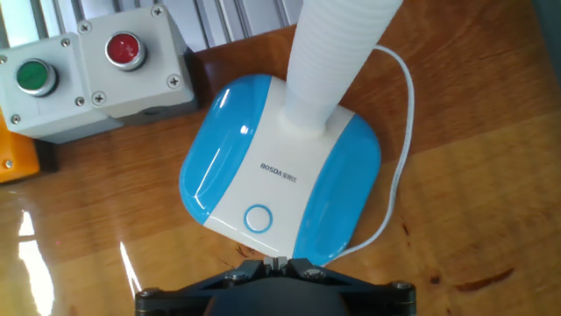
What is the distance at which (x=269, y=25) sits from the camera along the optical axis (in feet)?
1.339

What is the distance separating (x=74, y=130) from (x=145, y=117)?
62mm

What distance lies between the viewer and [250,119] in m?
0.364

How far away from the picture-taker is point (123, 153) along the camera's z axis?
0.389 metres

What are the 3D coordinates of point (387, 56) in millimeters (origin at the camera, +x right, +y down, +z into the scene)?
(106, -100, 407)

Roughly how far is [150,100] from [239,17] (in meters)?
0.142

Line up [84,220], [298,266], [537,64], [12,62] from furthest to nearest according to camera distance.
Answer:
1. [537,64]
2. [84,220]
3. [12,62]
4. [298,266]

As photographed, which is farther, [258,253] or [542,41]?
[542,41]

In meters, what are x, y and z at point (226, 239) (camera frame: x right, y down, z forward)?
(-0.055, 0.082, 0.385)

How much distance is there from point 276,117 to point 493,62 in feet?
0.770

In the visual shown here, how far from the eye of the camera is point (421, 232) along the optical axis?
1.279 ft

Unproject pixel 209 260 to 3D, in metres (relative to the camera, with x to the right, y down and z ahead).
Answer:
(-0.071, 0.102, 0.381)

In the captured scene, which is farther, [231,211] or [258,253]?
[258,253]

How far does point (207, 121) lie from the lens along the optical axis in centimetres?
37.2

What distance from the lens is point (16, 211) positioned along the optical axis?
0.380 meters

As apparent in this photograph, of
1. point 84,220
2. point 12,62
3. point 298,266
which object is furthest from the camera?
point 84,220

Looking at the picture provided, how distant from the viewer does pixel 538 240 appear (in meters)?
0.393

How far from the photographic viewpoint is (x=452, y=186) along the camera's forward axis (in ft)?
1.297

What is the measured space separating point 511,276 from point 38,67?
1.513 ft

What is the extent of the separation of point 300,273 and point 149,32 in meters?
0.253

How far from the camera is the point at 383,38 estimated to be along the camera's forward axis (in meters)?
0.409

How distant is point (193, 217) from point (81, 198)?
11.2cm

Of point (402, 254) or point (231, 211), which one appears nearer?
point (231, 211)
